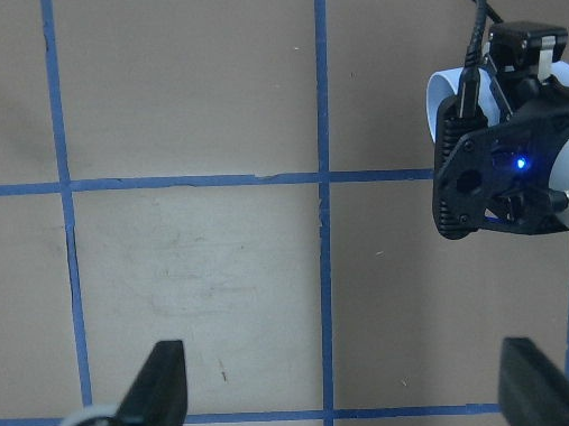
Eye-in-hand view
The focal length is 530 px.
Give me the range from the camera to the surface at 241,274. Measure in inches. Answer in JSON.
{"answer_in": 19.8}
So how far away from us is the surface at 421,166 in this picture in inches? Answer in JSON.
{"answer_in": 19.0}
What distance is the surface at 343,366 from the camera at in inches? Answer in JSON.
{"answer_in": 20.2}
camera to the surface at 146,260 distance pls
Measure in inches. Answer in JSON.
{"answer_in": 19.8}
Is the distance from the camera to the surface at 479,108 smaller than the distance from the camera to the surface at 517,256? Answer in JSON.
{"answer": true}
how far away is the surface at 339,155 from the camera in this shot
Measure in inches. Answer in JSON.
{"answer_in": 19.0}
What is the distance between the surface at 339,155 and the surface at 517,256, measured point to point in inches? Answer in JSON.
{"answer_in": 7.7}
